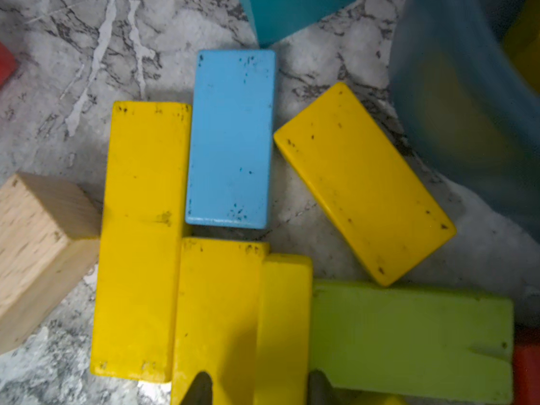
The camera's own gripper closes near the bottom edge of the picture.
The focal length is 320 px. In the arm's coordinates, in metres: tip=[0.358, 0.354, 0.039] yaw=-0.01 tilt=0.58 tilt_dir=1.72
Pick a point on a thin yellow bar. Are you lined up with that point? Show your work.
Thin yellow bar: pixel (281, 329)
Where the gripper would land: (260, 393)
Gap right in the picture: about 0.007 m
Gap up in the picture: about 0.018 m
Picture right, in the arm's axes = (cos(yaw), sin(yaw)) = (cos(-0.01), sin(-0.01)) = (1.000, -0.010)
Picture up, in the arm's axes = (-sin(yaw), cos(yaw)) = (0.010, 1.000)
Move = gap right * picture right + gap up * picture up = 0.007 * (1.000, -0.010) + 0.018 * (0.010, 1.000) = (0.007, 0.018) m
Goal = tip + move = (0.358, 0.354) + (0.007, 0.018) = (0.365, 0.372) m
Distance to move = sqrt(0.007^2 + 0.018^2) = 0.019 m
Lined up (within 0.02 m)? 0.019 < 0.02, so yes
